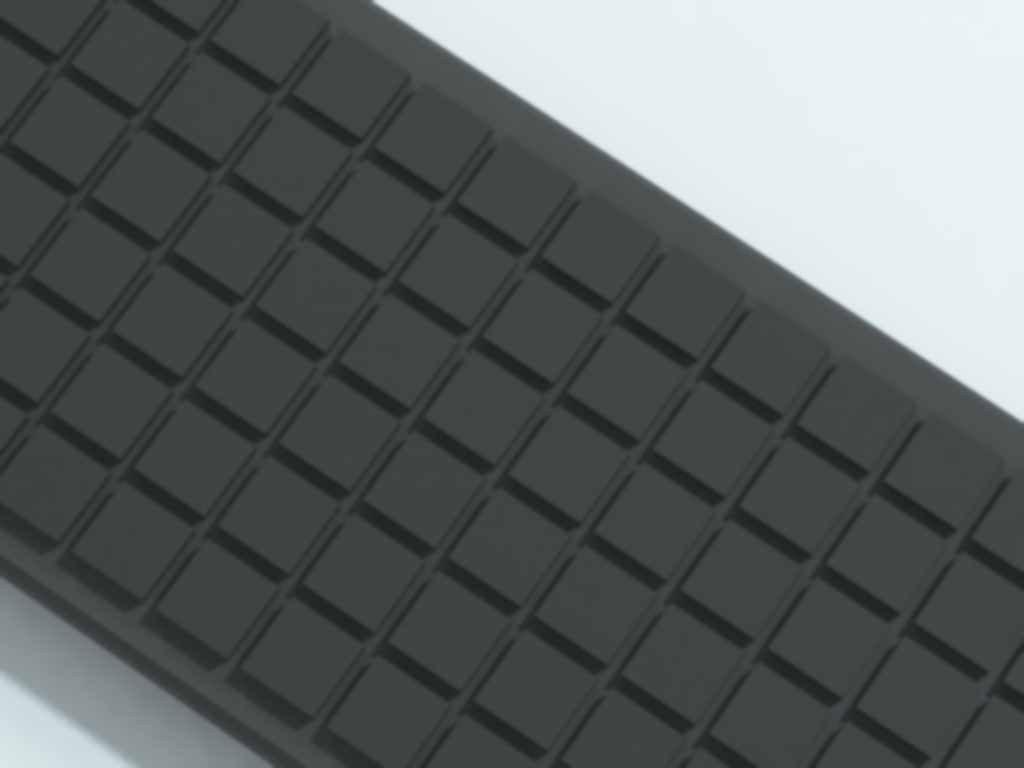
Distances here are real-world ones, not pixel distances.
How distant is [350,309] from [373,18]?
0.059 m

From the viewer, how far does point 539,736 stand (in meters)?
0.663

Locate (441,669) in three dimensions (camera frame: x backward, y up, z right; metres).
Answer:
(-0.666, -0.051, -0.013)

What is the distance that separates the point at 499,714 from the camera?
2.178 feet

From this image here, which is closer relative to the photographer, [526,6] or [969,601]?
[969,601]

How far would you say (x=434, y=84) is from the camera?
702 millimetres

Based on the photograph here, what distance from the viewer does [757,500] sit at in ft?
2.214

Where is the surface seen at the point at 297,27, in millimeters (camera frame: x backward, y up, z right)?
(-702, 68, -41)

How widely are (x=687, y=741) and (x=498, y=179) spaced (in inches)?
4.39

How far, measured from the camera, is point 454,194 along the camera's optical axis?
0.696m

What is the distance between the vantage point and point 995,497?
0.678 m

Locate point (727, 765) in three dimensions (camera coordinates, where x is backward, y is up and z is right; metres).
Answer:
(-0.664, -0.068, 0.039)

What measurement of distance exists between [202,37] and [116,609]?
0.112m

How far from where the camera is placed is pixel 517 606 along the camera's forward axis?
67.2 cm

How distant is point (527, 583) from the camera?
0.671m

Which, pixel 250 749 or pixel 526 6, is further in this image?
pixel 526 6

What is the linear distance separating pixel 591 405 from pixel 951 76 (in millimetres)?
101

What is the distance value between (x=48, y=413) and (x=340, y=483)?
0.056m

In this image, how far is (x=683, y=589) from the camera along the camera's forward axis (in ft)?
2.199

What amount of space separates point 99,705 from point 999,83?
209 millimetres
